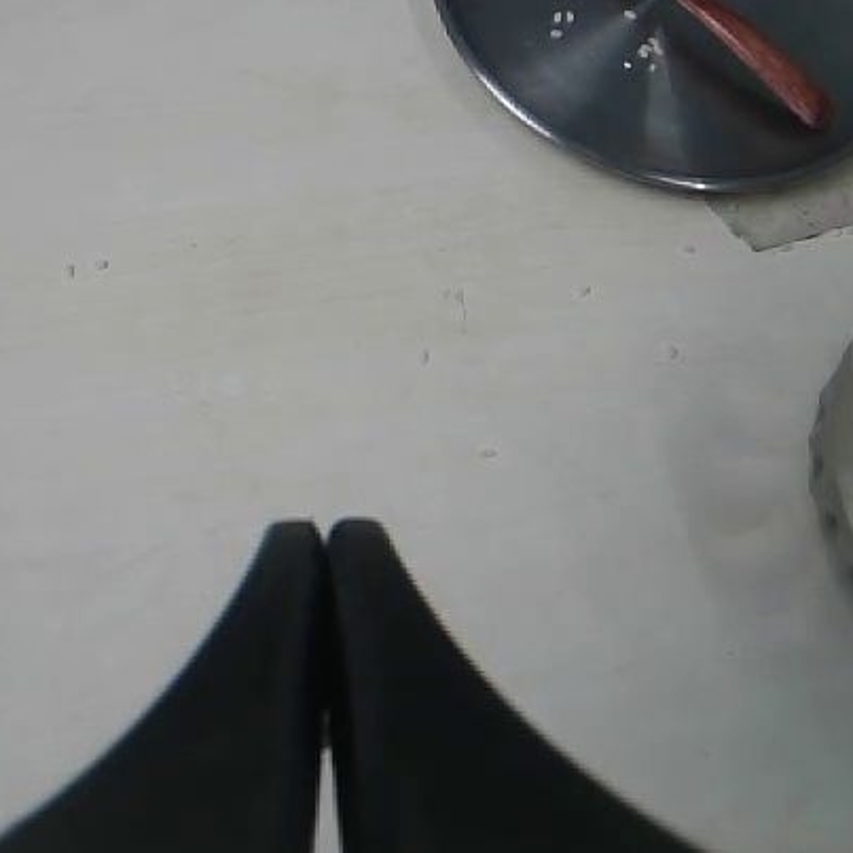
Quick check: fingertips to the spoon located at x=754, y=49, along the approach axis, how far?
0.327 m.
The gripper should point straight at the spoon located at x=754, y=49. How far must it move in each in-plane direction?
Right 0.174 m / up 0.027 m.
